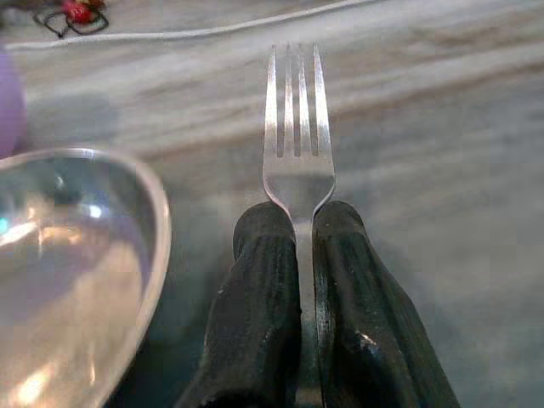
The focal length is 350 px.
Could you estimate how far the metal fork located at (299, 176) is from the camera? 12.7 cm
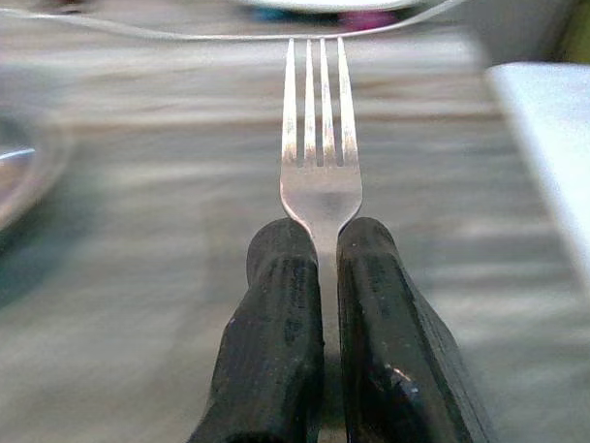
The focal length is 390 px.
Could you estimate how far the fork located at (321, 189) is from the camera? 11.3 cm
